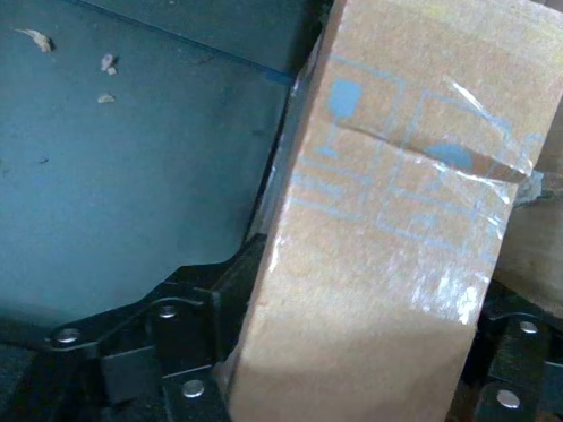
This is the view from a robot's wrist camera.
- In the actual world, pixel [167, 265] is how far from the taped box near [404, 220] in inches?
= 6.6
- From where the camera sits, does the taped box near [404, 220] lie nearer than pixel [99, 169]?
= yes
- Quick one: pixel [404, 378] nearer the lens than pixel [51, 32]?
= yes
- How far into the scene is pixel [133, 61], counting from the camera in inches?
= 9.3
